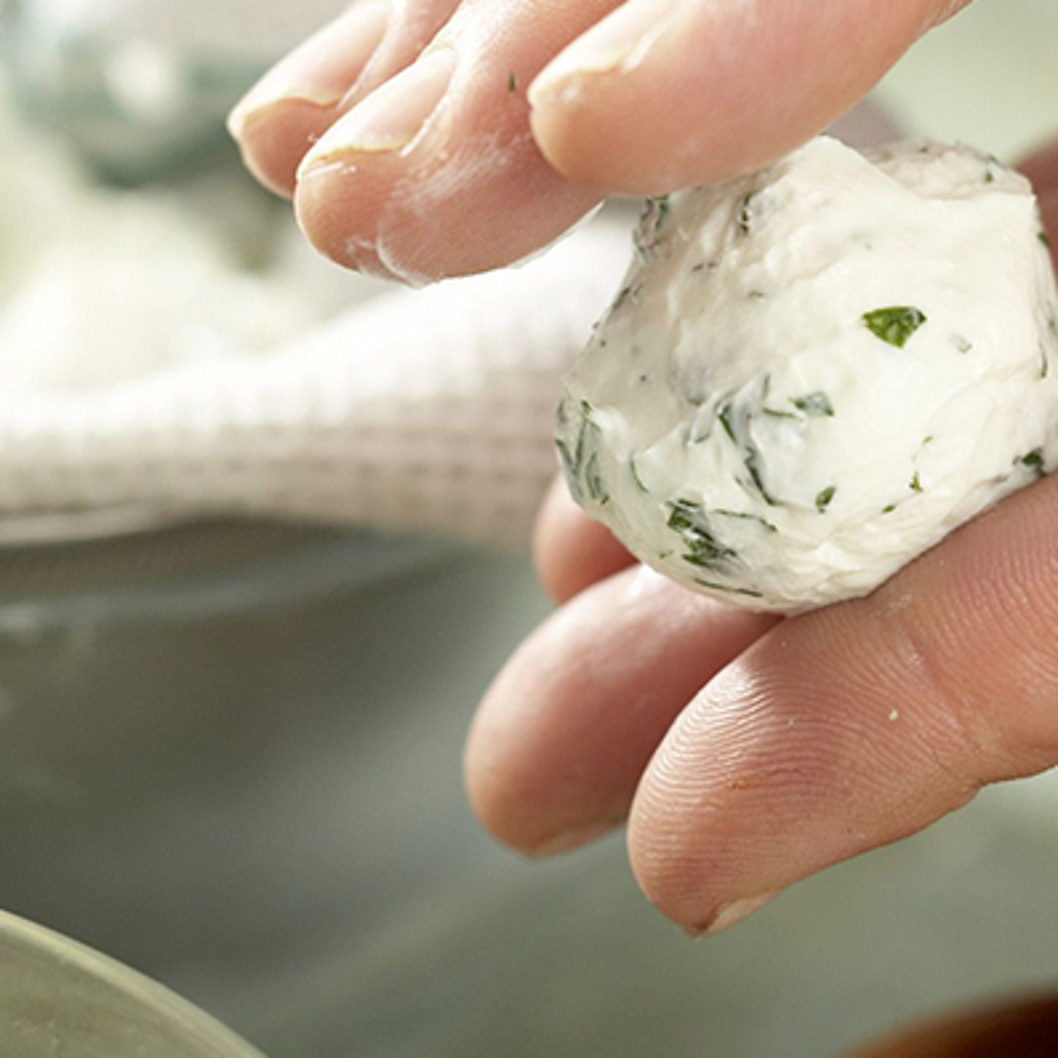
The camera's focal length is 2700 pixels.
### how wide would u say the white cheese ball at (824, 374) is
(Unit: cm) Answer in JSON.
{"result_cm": 3.7}

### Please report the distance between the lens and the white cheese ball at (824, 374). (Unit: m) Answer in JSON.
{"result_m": 0.184}

